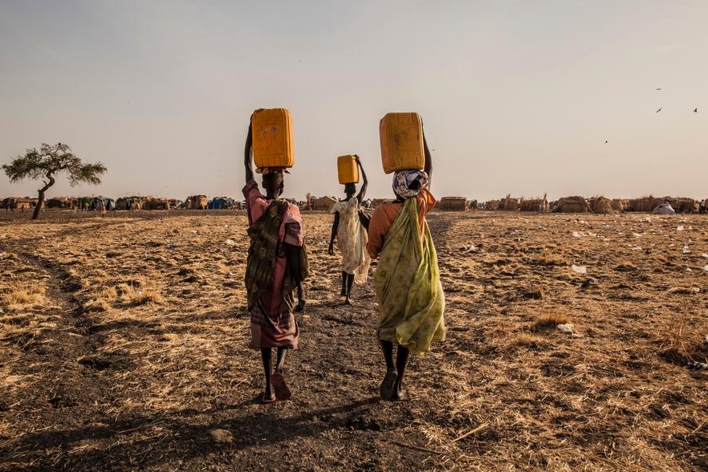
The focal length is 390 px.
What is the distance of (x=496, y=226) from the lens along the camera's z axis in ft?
63.6

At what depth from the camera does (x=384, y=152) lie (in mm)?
3358

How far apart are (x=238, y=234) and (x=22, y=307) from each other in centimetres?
1034

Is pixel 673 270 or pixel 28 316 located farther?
pixel 673 270

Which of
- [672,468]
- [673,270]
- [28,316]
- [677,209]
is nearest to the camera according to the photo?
[672,468]

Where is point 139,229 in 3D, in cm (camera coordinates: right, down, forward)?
(-1014, -30, 1790)

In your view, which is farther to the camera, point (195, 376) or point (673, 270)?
point (673, 270)

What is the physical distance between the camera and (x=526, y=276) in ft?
27.5

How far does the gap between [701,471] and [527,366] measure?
159 centimetres

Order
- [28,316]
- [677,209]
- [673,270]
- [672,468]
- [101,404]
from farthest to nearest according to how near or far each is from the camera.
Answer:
1. [677,209]
2. [673,270]
3. [28,316]
4. [101,404]
5. [672,468]

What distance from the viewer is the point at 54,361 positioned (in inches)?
161

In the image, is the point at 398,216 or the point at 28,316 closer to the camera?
the point at 398,216

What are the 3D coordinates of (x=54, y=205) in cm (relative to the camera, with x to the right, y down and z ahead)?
(-3960, -411, 4966)

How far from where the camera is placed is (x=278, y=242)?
3.15 meters

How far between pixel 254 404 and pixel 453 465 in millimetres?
1669

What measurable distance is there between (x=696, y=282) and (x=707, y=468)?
6.02 meters

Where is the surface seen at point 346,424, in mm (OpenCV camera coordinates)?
(-62, 1448, 3023)

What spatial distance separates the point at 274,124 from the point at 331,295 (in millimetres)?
4573

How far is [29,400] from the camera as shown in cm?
326

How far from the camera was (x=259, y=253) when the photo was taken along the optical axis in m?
3.15

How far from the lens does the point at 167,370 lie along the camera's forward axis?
12.8 ft

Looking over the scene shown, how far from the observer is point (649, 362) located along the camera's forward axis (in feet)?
12.9

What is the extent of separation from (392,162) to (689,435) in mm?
2828
